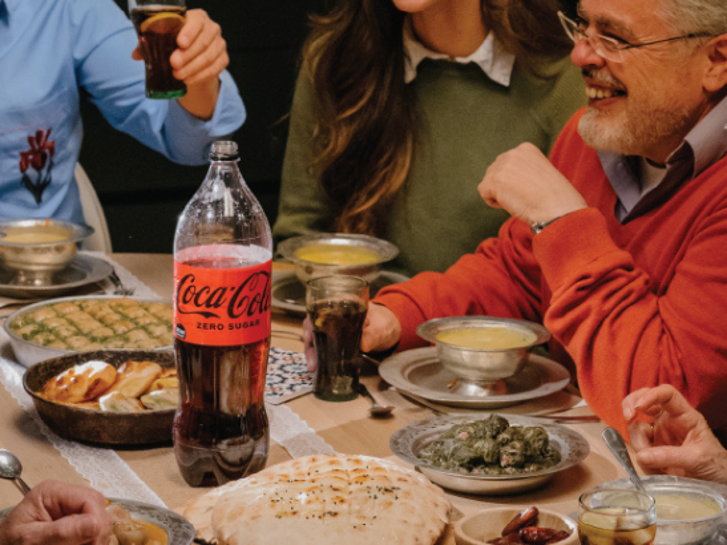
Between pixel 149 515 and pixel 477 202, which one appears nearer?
pixel 149 515

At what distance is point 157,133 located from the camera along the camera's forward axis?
10.9 ft

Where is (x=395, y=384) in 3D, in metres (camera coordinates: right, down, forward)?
(0.05, 0.16, 2.22)

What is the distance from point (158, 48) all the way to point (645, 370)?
3.48 ft

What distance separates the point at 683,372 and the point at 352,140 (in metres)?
1.05

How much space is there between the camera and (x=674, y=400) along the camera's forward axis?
1989mm

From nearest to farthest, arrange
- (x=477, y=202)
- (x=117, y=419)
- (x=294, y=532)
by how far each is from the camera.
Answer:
(x=294, y=532)
(x=117, y=419)
(x=477, y=202)

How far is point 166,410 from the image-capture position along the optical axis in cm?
202

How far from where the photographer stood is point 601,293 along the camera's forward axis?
222cm

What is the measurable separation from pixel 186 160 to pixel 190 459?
55.5 inches

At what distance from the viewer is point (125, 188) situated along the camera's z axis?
486 centimetres

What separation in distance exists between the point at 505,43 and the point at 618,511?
1.66m

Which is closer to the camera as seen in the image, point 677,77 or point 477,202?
point 677,77

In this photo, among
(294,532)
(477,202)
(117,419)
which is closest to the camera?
(294,532)

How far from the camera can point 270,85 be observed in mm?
4881

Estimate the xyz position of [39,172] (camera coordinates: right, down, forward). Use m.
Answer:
(-0.71, -0.22, 3.27)

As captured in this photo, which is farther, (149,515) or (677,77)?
(677,77)

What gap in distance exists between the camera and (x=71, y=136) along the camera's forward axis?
336 centimetres

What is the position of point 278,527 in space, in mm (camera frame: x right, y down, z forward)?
(-94, 282, 1682)

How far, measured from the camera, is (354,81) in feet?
10.0

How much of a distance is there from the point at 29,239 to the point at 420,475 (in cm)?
112

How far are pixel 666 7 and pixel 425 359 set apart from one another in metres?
0.65

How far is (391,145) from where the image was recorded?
3.01 metres
